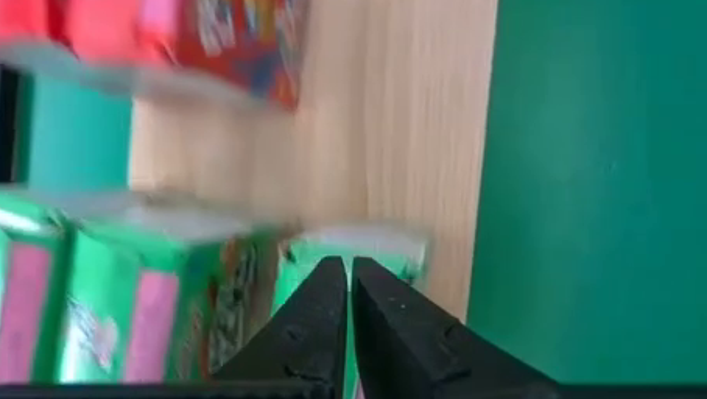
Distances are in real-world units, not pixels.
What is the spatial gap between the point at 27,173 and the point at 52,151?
0.028 meters

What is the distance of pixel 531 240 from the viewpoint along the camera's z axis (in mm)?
289

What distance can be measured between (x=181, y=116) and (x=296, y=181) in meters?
0.077

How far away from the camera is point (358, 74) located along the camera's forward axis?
0.256 m

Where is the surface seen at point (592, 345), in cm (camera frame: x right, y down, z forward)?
(12.7, 7.8, 28.6)

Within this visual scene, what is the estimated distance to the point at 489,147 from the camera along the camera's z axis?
29.1 cm

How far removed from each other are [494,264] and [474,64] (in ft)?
0.371

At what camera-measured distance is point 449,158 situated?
0.818 ft

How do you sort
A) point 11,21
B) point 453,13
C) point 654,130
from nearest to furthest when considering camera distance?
point 11,21 < point 453,13 < point 654,130

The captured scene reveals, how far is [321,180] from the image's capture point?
0.261 meters

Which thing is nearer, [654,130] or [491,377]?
[491,377]

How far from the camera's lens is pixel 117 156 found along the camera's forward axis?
334 mm

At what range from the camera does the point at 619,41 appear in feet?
0.909

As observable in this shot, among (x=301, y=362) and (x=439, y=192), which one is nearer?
(x=301, y=362)

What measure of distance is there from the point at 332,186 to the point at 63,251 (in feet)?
0.445

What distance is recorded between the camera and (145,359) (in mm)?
151

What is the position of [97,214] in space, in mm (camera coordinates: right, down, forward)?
(-91, 5, 170)

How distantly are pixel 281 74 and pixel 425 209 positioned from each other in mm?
95

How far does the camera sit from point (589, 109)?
28.1 centimetres

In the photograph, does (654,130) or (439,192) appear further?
(654,130)

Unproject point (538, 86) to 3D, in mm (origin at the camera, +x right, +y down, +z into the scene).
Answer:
(100, -62, 285)

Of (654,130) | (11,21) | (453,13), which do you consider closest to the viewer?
(11,21)

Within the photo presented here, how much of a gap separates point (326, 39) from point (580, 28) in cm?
13.7
